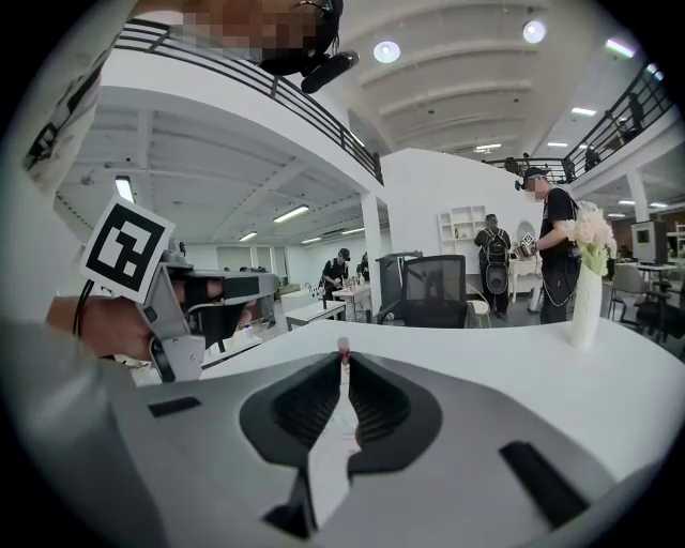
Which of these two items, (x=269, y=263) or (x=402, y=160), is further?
(x=269, y=263)

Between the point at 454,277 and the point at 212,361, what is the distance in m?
1.785

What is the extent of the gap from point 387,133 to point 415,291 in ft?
22.504

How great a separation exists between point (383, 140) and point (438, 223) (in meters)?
3.807

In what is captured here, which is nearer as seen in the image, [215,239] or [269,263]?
[215,239]

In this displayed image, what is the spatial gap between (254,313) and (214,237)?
3174 millimetres

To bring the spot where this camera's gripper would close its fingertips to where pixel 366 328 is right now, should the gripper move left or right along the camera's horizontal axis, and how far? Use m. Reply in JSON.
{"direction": "right", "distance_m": 0.090}

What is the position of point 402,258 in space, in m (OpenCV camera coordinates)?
(0.921, -0.232, 2.498)

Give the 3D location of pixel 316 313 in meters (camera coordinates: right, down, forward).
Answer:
(-0.356, 0.491, 1.927)

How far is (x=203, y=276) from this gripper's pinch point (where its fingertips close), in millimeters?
134

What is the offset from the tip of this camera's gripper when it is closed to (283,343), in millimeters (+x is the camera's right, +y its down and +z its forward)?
(-222, 205, 439)

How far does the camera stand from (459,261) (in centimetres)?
102.4

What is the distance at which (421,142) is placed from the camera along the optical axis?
581.1cm

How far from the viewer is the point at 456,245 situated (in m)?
2.995

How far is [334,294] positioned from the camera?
3.036 m

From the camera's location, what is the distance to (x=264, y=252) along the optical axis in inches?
276.07

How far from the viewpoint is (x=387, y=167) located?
3.707 m

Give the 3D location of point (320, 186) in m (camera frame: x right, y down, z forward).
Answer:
(-0.527, -1.830, 3.169)

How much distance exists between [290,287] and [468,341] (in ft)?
23.785

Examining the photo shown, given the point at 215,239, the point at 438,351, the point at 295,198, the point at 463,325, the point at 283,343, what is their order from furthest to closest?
1. the point at 215,239
2. the point at 295,198
3. the point at 463,325
4. the point at 283,343
5. the point at 438,351

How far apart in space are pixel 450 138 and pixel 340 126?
20.601 feet

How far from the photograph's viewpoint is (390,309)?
1.107 metres

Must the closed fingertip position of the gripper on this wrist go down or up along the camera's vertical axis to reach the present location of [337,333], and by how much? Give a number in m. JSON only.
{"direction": "down", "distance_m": 0.179}

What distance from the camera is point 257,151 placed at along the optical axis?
176.2cm

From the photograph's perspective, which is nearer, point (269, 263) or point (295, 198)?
point (295, 198)

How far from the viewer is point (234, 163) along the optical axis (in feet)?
6.085

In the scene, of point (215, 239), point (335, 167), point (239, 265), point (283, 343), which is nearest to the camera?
point (283, 343)
